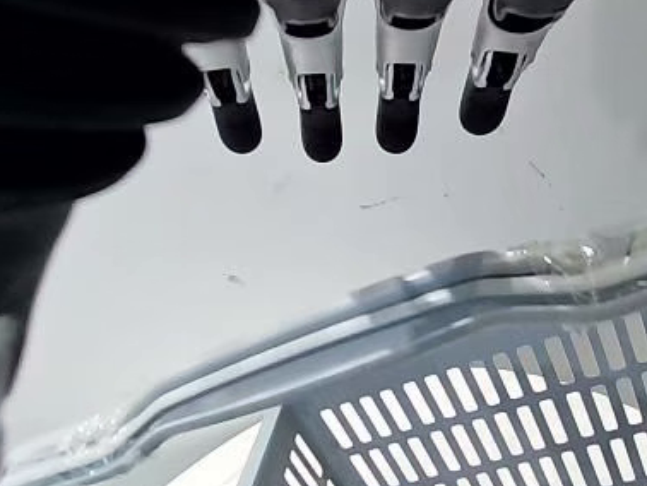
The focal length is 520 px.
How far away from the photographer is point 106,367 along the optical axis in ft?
2.252

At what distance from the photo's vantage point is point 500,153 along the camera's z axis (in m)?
0.565

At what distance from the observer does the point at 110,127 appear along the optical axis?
69mm

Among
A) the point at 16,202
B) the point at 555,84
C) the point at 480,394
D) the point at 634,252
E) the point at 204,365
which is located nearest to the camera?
the point at 16,202

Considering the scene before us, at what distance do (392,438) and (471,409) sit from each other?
54mm

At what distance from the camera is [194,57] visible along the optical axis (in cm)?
12.3

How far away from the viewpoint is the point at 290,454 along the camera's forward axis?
31.8 centimetres

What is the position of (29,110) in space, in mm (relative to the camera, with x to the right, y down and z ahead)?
(-36, -16, 61)

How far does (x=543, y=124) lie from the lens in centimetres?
55.2

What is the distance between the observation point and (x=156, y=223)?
2.010 feet

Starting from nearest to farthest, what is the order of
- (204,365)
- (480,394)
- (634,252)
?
(634,252) → (204,365) → (480,394)

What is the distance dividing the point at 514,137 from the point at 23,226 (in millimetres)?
556

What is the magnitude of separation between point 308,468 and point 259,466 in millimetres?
51

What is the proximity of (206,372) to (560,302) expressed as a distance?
0.306 ft

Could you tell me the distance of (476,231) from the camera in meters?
0.600

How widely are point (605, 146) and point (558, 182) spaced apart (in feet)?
0.191

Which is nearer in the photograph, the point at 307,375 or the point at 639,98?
the point at 307,375

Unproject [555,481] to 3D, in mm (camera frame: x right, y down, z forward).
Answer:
(151, 156, 352)

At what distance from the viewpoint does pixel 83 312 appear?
0.659 m

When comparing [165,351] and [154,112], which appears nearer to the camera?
[154,112]

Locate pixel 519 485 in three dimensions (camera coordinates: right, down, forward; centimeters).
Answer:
(12.6, 15.5, 34.6)

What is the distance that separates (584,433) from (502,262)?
0.852 feet

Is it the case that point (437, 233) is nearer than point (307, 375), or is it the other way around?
point (307, 375)
